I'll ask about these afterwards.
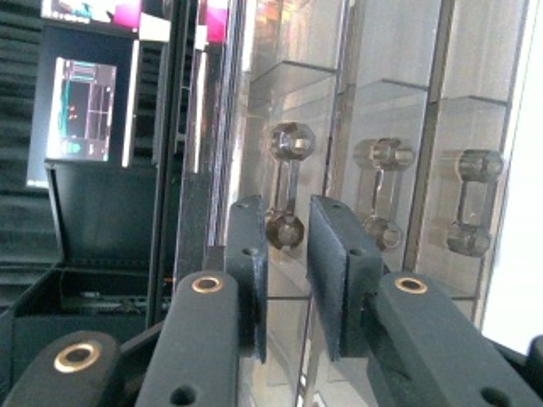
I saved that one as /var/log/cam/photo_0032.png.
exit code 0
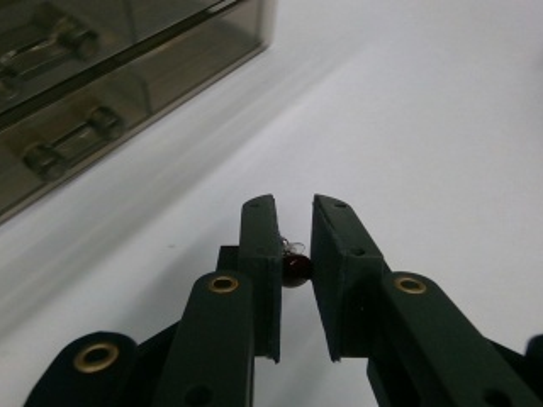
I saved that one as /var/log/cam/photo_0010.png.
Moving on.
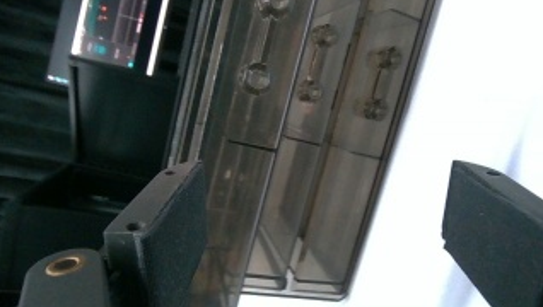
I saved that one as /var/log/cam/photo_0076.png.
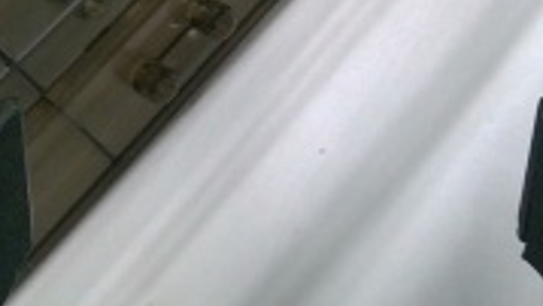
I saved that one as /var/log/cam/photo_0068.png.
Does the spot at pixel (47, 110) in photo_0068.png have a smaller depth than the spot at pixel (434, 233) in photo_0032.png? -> no
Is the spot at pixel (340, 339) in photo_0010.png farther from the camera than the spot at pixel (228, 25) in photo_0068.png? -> no
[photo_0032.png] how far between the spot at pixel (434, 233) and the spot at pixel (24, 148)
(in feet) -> approx. 6.0 feet
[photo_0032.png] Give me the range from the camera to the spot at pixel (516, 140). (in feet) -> approx. 0.4 feet
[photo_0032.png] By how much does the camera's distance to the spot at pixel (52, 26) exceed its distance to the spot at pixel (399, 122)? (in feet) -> approx. 3.9 feet
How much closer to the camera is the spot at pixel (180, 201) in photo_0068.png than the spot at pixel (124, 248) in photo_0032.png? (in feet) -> 3.9 feet
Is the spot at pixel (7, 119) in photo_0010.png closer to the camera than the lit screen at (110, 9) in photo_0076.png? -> yes
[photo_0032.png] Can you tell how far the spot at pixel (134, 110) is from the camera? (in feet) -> approx. 4.6 feet
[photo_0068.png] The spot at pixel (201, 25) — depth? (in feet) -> approx. 0.6 feet
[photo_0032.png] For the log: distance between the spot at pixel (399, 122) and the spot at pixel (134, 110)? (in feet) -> approx. 4.8 feet
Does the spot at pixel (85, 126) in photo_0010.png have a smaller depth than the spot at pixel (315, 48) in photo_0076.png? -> yes
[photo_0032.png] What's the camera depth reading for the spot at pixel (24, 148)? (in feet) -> approx. 5.1 feet
